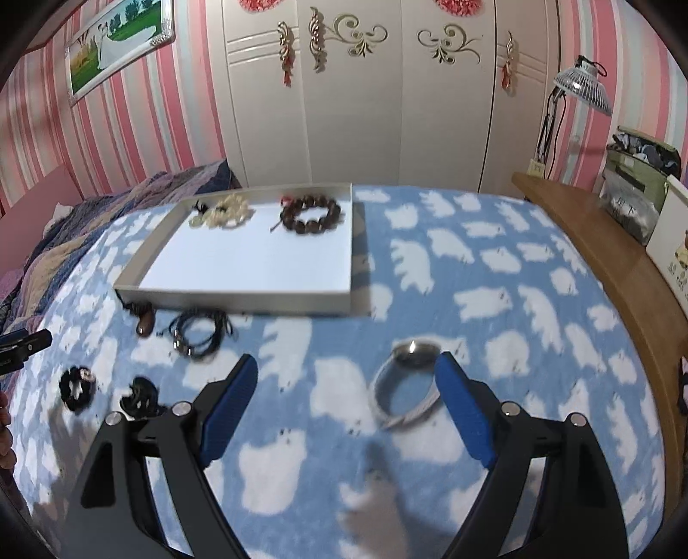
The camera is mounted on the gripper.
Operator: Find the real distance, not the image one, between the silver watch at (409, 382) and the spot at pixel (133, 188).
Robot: The distance of the silver watch at (409, 382) from the spot at pixel (133, 188) is about 1888mm.
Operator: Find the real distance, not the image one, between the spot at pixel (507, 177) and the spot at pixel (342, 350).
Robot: The distance of the spot at pixel (507, 177) from the spot at pixel (342, 350) is about 1283mm.
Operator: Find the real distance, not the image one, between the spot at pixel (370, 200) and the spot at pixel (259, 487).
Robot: The distance of the spot at pixel (370, 200) from the spot at pixel (259, 487) is about 429mm.
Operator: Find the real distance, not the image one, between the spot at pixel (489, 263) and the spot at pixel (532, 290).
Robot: The distance of the spot at pixel (489, 263) from the spot at pixel (532, 290) is about 72mm.
